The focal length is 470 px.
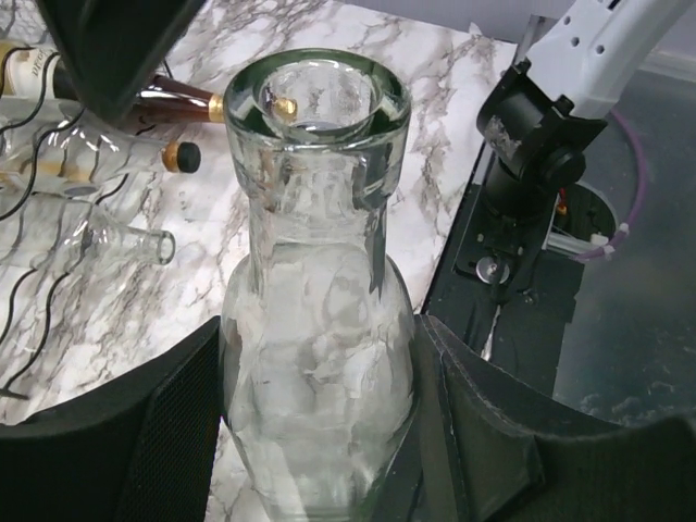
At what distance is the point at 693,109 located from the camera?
552 millimetres

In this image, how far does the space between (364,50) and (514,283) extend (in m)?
0.363

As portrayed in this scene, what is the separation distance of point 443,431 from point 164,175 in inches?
18.85

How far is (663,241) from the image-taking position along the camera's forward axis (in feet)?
1.513

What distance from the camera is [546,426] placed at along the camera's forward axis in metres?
0.065

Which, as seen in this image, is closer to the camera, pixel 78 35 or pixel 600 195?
pixel 78 35

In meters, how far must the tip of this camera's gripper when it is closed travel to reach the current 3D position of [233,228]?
0.344

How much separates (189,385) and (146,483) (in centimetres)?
2.6

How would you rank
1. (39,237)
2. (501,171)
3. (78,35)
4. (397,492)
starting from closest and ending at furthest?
(78,35), (397,492), (501,171), (39,237)

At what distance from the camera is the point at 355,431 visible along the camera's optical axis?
0.376 ft

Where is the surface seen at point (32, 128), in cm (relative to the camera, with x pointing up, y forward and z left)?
(14.1, 49.7, 33.7)

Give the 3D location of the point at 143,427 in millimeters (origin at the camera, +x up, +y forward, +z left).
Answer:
(-26, 73, 32)

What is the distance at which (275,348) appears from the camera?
10.7 centimetres

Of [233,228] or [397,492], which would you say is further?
[233,228]

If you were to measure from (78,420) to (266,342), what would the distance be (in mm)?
45

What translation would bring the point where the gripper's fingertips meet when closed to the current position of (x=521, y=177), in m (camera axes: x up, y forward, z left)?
(0.087, 0.227, -0.146)

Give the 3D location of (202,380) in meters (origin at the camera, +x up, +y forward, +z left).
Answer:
(-0.027, 0.108, 0.034)

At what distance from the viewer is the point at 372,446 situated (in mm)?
119

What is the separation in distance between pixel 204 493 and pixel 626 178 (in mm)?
534

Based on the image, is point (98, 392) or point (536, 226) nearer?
point (98, 392)

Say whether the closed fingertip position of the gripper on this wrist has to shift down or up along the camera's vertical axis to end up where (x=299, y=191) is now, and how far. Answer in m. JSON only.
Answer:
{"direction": "up", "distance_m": 0.033}

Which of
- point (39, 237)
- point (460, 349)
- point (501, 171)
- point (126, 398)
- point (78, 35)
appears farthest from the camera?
point (39, 237)

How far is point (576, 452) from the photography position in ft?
0.148

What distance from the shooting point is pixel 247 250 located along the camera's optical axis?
1.503ft

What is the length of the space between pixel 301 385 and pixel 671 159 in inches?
22.22

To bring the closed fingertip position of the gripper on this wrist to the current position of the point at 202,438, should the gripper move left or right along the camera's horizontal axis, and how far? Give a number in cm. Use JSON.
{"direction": "left", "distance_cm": 2.5}

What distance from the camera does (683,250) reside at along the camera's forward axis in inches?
17.96
